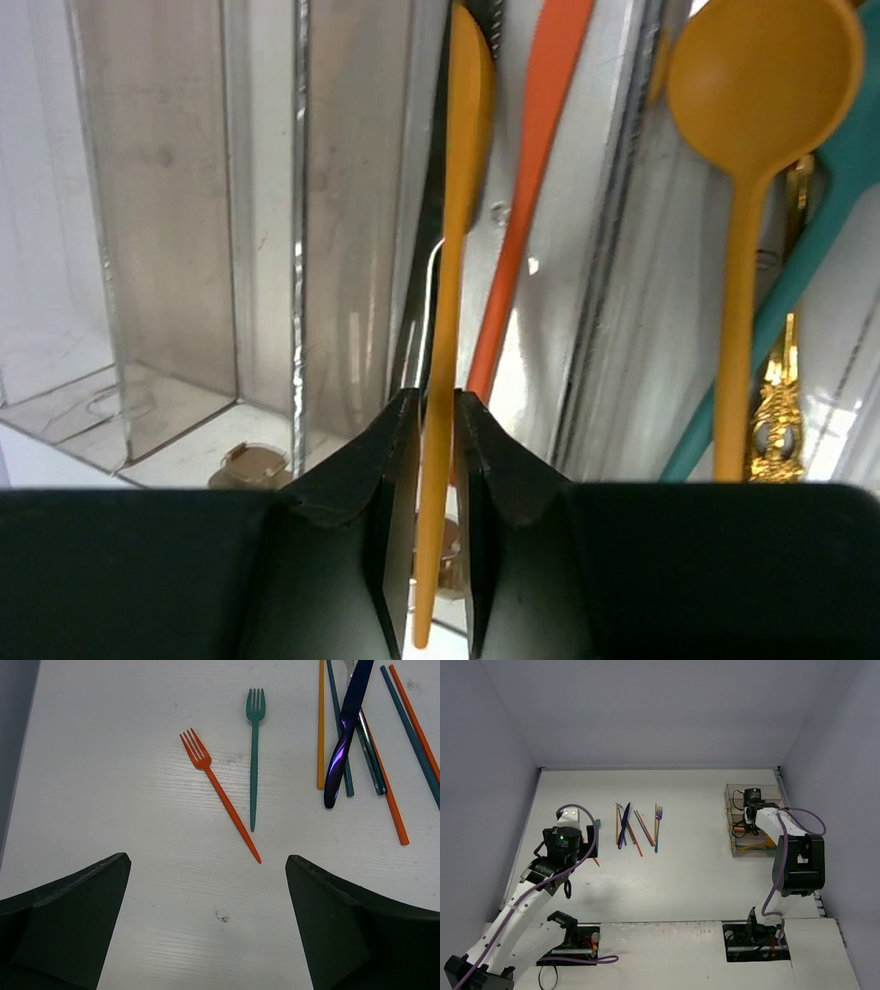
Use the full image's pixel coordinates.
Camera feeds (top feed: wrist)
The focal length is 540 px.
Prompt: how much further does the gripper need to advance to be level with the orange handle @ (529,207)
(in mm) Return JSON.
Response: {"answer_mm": 63}

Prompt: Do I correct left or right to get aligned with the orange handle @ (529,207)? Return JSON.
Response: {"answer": "right"}

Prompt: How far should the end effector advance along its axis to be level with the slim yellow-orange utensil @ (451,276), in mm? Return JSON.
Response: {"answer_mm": 23}

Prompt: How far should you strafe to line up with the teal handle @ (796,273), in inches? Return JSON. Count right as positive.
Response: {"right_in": 3.8}

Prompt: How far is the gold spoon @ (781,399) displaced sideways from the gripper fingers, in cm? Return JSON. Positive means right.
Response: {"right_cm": 10.3}

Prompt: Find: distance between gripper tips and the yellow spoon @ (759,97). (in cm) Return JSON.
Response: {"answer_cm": 11.1}

